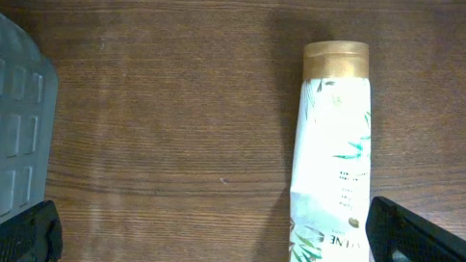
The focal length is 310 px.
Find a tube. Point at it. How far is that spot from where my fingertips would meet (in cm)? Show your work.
Where the fingertips would meet: at (212, 216), depth ≈ 9.5 cm
Tube: at (328, 190), depth ≈ 23.8 cm
Ahead = object depth − fingertip depth = 23.8 − 9.5 = 14.3 cm
Right of the fingertips ≈ 8.7 cm
Down from the fingertips ≈ 3.1 cm
Distance = √(ahead² + right² + down²) = √(14.3² + 8.7² + 3.1²) = 17.0 cm
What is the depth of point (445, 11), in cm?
27.0
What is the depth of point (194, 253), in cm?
26.2
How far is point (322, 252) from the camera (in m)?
0.229
